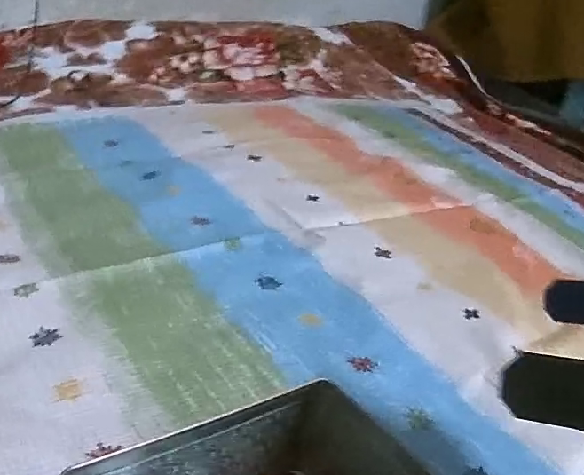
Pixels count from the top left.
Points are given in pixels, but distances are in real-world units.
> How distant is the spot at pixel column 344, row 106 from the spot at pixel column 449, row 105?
13.6in
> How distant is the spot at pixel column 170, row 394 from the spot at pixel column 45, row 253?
7.9in
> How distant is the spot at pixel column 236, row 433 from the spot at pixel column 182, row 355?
5.2in
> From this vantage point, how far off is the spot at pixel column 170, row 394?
12.8in
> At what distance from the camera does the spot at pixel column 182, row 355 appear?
14.2in
